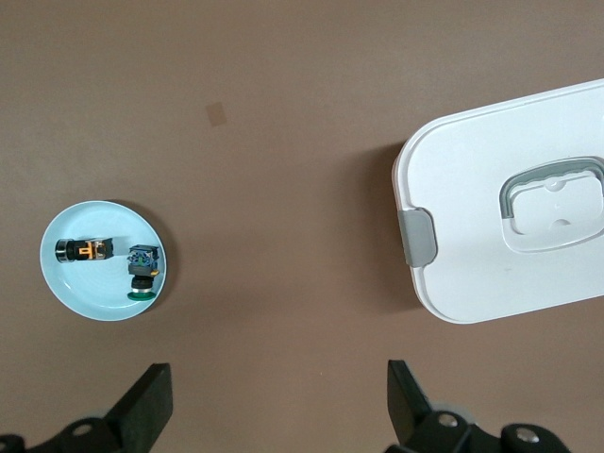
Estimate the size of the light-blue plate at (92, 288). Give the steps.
Real size ≈ 18.4 cm
Edge pixels: (58, 215), (148, 306)
Size in pixels = √((148 − 58)² + (306 − 215)²) = 128 px
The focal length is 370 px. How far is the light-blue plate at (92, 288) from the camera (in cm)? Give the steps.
Depth = focal length × real size ÷ size in pixels = 370 × 18.4 ÷ 128 = 53.2 cm
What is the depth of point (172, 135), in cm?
52.2
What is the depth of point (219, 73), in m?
0.51
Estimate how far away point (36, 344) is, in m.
0.58
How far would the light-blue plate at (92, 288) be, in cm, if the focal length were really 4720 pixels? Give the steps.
Depth = focal length × real size ÷ size in pixels = 4720 × 18.4 ÷ 128 = 678.5 cm
